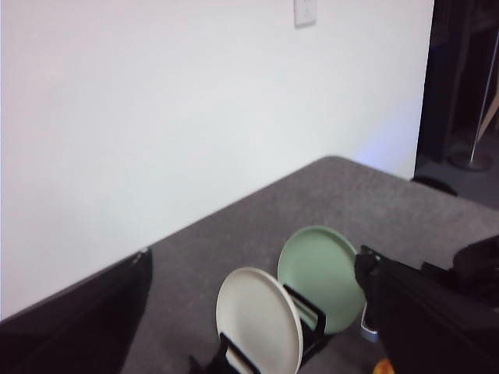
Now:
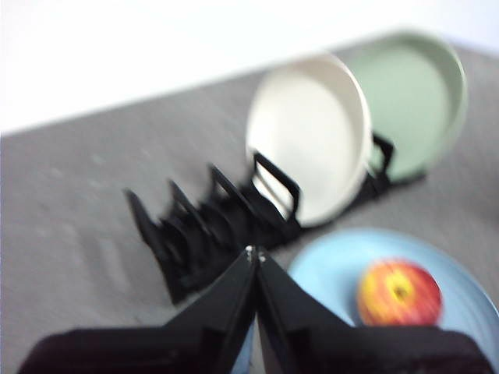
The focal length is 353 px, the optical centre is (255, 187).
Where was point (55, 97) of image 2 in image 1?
[47, 283]
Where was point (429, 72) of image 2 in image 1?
[339, 254]
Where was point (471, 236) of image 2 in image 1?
out of view
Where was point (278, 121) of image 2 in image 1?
[239, 305]
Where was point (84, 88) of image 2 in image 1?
[71, 269]
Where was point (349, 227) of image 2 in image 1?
out of view
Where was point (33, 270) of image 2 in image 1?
out of view
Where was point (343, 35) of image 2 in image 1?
[279, 170]
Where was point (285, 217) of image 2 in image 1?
out of view
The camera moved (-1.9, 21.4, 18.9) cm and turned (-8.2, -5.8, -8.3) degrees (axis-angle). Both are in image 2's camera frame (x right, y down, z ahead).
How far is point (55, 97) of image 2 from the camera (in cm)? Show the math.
Same point in image 1: (47, 283)
Lens distortion: small
With the camera's turn undone = (47, 283) rotated by (8.2, 5.8, 8.3) degrees = (89, 201)
Parallax in y = 201 − 97 = 104 px
Pixels from centre = 201 − 187 = 14 px
Depth = (focal length × move down − pixels from centre × move ahead) / parallax = (353 × 21.4 − 14 × 18.9) / 104 = (7554.2 − 264.6) / 104 = 7289.6 / 104 = 70.1 cm
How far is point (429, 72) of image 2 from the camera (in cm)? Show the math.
Same point in image 1: (339, 254)
Lens distortion: small
With the camera's turn undone = (339, 254) rotated by (8.2, 5.8, 8.3) degrees = (369, 218)
Parallax in y = 218 − 72 = 146 px
Pixels from centre = 218 − 187 = 31 px
Depth = (focal length × move down − pixels from centre × move ahead) / parallax = (353 × 21.4 − 31 × 18.9) / 146 = (7554.2 − 585.9) / 146 = 6968.3 / 146 = 47.7 cm
